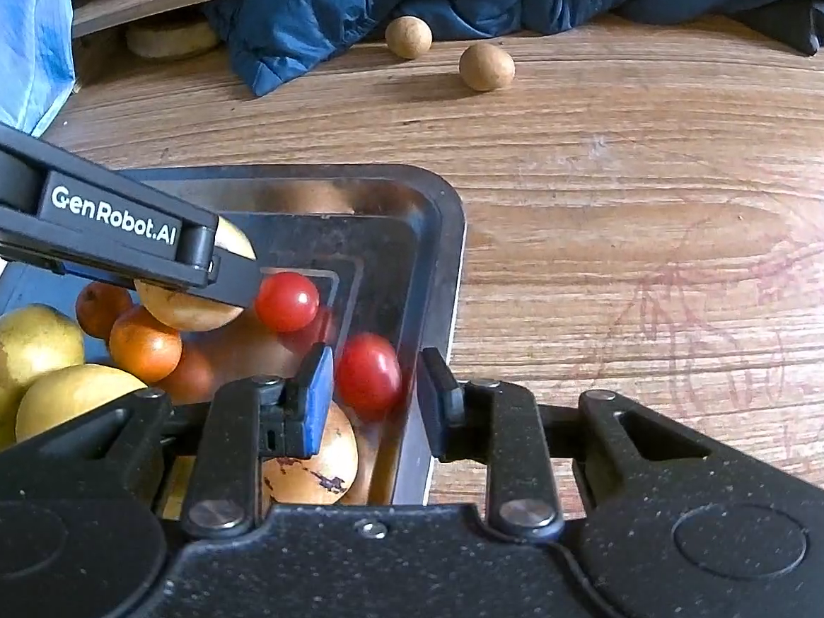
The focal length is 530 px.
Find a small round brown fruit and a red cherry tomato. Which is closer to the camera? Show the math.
Small round brown fruit: pixel (486, 64), depth ≈ 26.4 cm
Red cherry tomato: pixel (286, 303), depth ≈ 20.2 cm
Comparison: 20.2 < 26.4
Closer to the camera: red cherry tomato
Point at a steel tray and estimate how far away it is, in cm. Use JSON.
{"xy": [375, 236], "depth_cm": 23.4}
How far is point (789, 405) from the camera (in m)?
0.142
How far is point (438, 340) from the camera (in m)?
0.185
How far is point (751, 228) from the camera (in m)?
0.189
